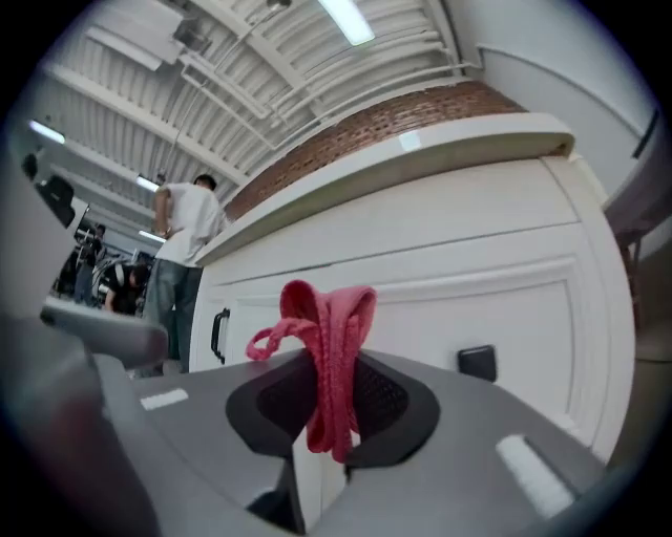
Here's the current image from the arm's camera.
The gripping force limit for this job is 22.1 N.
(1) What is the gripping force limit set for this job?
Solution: The gripping force limit is 22.1 N.
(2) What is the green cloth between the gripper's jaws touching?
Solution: The cloth between the gripper's jaws is pinkish red, not green, and it is touching the dark jaw pads.
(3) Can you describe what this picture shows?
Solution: A gripper holds a pinkish-red cloth with a loop in front of a white cabinet, with people in the background under a ceiling of exposed beams and pipes.
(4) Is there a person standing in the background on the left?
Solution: Yes, someone is standing on the left beside the white cabinet.
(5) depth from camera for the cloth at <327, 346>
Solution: approx. 84 millimetres
